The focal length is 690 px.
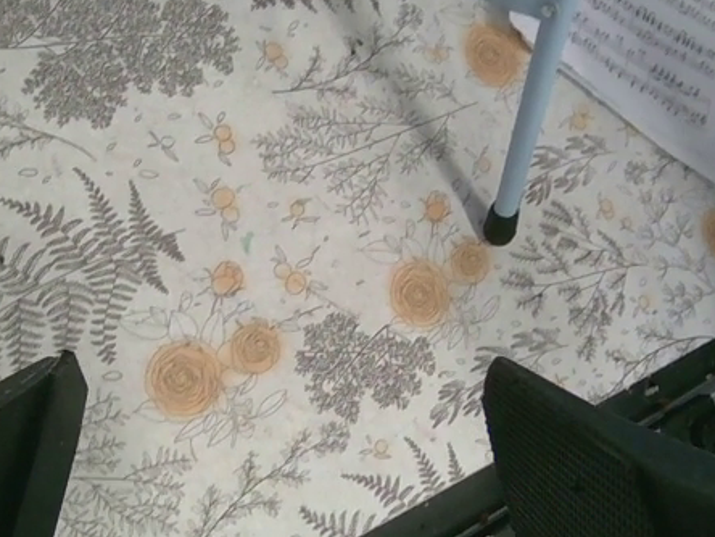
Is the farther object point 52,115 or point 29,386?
point 52,115

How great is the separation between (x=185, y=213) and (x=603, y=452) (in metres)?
0.30

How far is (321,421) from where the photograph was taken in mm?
374

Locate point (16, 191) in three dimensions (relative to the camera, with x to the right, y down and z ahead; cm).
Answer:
(-16.7, -3.8, 32.5)

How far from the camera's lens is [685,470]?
88 mm

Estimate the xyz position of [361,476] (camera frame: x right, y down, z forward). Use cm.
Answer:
(0.1, 11.3, 37.9)

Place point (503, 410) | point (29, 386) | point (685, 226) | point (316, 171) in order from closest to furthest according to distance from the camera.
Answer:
point (29, 386)
point (503, 410)
point (316, 171)
point (685, 226)

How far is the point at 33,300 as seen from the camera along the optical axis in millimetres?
320

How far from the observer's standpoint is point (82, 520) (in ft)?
1.03

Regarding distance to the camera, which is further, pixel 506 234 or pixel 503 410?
pixel 506 234

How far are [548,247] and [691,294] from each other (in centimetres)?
12.5

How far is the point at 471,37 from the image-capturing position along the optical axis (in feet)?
1.52

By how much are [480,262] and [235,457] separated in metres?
0.19

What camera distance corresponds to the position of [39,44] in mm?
341

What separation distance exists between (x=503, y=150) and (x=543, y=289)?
92 mm

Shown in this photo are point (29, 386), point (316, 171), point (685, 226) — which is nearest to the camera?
point (29, 386)

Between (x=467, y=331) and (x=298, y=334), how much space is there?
108 mm

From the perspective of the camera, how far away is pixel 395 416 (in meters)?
0.39

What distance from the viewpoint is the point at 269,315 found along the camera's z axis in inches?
14.61

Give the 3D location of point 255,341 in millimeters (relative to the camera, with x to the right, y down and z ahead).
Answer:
(-55, 39, 365)

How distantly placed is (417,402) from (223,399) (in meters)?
0.12

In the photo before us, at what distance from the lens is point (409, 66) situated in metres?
0.44
